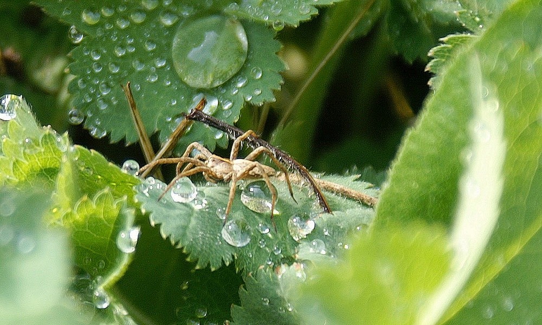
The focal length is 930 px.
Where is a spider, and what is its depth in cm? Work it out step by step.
Pixel: (226, 169)
Endpoints: (141, 168), (288, 176)
Size in the image = √((288 - 141)² + (176 - 168)²) = 147 px
Actual size ≈ 2.7 cm
Depth = focal length × actual size / size in the image = 930 × 2.7 / 147 = 17.1 cm
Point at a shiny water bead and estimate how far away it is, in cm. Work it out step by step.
Pixel: (209, 51)
Endpoints: (176, 72), (244, 28)
Size in the image = √((244 - 176)² + (72 - 28)²) = 81 px
Actual size ≈ 1.6 cm
Depth = focal length × actual size / size in the image = 930 × 1.6 / 81 = 18.4 cm
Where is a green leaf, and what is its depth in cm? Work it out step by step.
Pixel: (253, 225)
Endpoints: (150, 221), (368, 223)
Size in the image = √((368 - 150)² + (223 - 221)²) = 218 px
Actual size ≈ 3.7 cm
Depth = focal length × actual size / size in the image = 930 × 3.7 / 218 = 15.8 cm
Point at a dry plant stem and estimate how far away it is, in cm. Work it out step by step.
Pixel: (263, 143)
Endpoints: (193, 110), (330, 208)
Size in the image = √((330 - 193)² + (208 - 110)²) = 168 px
Actual size ≈ 3.2 cm
Depth = focal length × actual size / size in the image = 930 × 3.2 / 168 = 17.7 cm
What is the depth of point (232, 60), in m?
0.185
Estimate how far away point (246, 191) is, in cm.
16.7
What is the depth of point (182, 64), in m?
0.187
